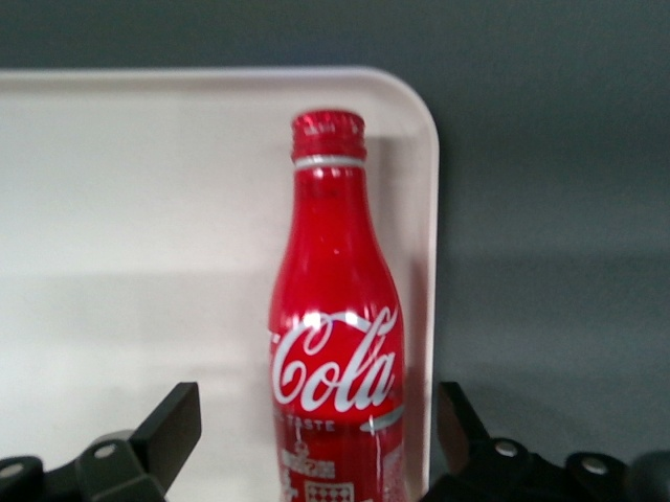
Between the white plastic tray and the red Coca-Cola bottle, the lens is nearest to the red Coca-Cola bottle.
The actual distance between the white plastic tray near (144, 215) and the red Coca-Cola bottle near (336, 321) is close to 4.4 inches.
